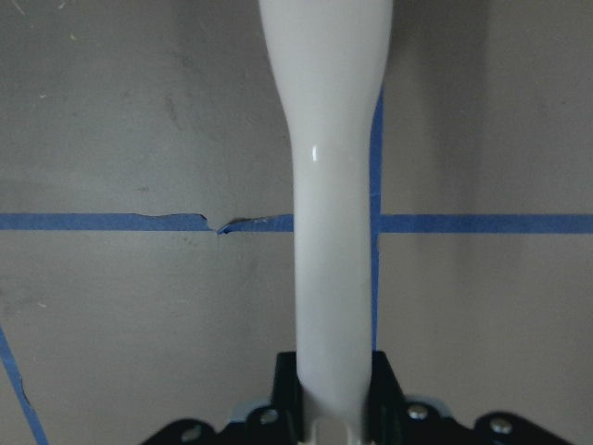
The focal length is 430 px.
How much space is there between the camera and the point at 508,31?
0.171 metres

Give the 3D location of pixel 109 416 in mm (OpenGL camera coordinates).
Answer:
(-132, -135, -300)

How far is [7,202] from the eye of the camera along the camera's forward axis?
23.5 centimetres

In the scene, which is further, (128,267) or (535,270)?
(128,267)

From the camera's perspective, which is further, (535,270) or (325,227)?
(535,270)

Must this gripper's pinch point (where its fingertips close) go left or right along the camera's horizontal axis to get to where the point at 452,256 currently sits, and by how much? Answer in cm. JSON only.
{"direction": "right", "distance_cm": 6.5}

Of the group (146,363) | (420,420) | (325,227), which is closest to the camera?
(420,420)

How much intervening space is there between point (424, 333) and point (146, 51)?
0.656 ft

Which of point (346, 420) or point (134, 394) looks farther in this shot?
point (134, 394)

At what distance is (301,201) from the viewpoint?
0.458ft

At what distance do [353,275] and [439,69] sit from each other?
10.0cm

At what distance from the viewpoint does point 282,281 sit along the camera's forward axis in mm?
235

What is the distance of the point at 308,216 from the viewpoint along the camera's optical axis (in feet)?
0.453

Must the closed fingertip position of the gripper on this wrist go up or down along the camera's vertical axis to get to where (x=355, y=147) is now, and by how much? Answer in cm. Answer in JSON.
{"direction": "up", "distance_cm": 8.2}

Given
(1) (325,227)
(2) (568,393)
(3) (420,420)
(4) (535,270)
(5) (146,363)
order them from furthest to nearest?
1. (5) (146,363)
2. (2) (568,393)
3. (4) (535,270)
4. (1) (325,227)
5. (3) (420,420)

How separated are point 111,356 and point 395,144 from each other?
0.717 feet

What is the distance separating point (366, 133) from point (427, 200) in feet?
0.258

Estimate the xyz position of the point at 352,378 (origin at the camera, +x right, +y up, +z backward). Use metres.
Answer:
(0.018, -0.050, -0.140)

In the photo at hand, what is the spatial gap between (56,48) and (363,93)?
0.494 feet

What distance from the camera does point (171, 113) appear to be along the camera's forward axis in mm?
203

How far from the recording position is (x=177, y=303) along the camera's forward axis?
0.250m

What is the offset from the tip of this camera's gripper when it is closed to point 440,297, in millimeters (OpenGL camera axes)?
(63, 19, -66)

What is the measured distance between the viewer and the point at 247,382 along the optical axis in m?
0.270

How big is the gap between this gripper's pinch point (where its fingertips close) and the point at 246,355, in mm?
112

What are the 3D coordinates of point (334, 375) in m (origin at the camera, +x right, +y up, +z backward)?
(0.012, -0.049, -0.139)

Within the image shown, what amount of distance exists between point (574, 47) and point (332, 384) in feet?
0.527

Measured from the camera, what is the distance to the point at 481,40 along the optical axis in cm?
17.3
